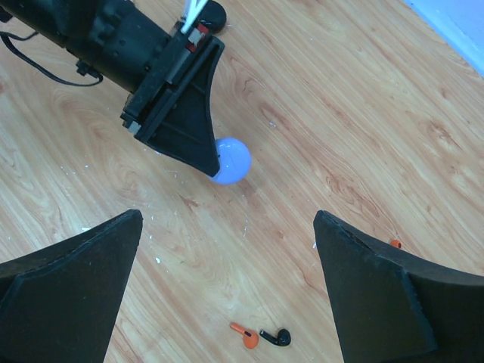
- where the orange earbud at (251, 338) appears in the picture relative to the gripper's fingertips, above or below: below
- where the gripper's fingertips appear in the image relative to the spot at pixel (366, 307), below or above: above
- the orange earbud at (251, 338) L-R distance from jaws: right by 1.8 cm
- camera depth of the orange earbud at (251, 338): 30.0 cm
